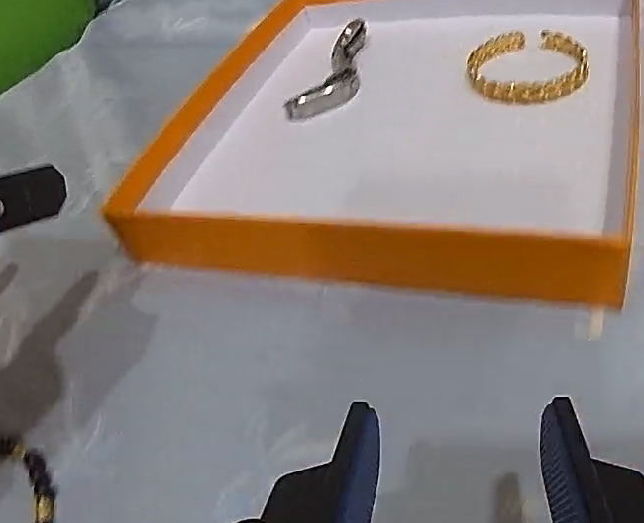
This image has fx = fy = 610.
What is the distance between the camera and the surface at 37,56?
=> Roughly 53.1 cm
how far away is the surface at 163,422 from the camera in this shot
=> Roughly 20.3 cm
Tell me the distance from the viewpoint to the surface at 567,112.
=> Roughly 24.7 cm
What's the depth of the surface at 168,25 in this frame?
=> Roughly 45.2 cm
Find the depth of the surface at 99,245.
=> Roughly 28.9 cm
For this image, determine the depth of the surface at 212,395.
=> Roughly 20.4 cm
